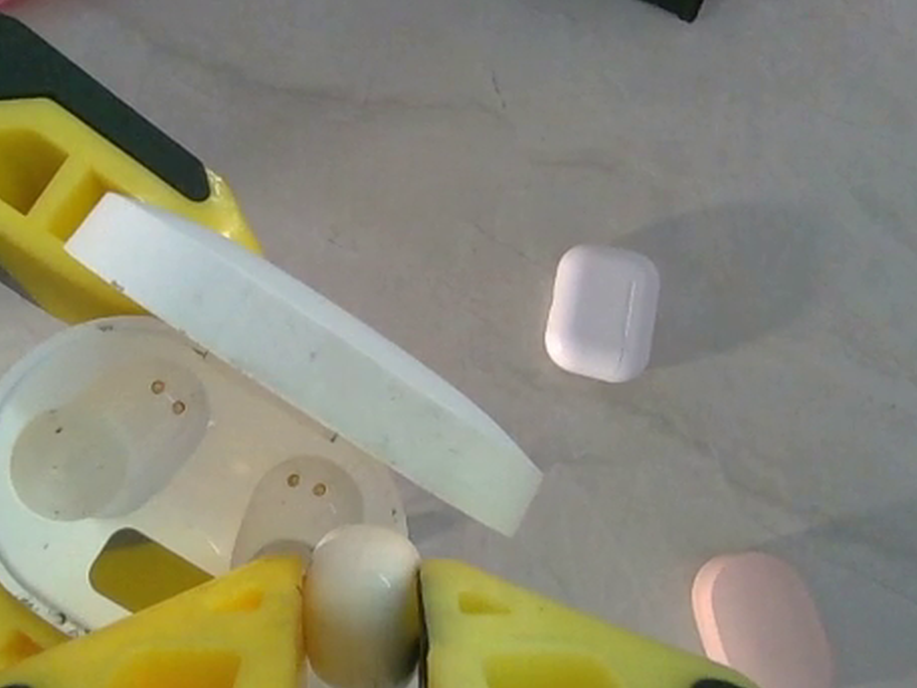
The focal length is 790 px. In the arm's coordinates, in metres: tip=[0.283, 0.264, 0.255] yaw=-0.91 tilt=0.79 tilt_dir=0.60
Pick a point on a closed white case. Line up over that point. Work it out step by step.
Closed white case: at (602, 312)
Spot straight below the gripper: (361, 602)
Error right in the image ≈ 0.117 m
Error up in the image ≈ 0.109 m
Image right, in the arm's axes = (cos(yaw), sin(yaw)) = (cos(-0.91), sin(-0.91)) = (0.614, -0.790)
Image up, in the arm's axes = (-sin(yaw), cos(yaw)) = (0.790, 0.614)
Move = error right * image right + error up * image up = 0.117 * (0.614, -0.790) + 0.109 * (0.790, 0.614) = (0.158, -0.026) m
New position = tip + move = (0.283, 0.264) + (0.158, -0.026) = (0.441, 0.238) m
Length of the move = sqrt(0.158^2 + (-0.026)^2) = 0.160 m
Lined up before the move (within 0.02 m)? 0.160 >= 0.02, so no
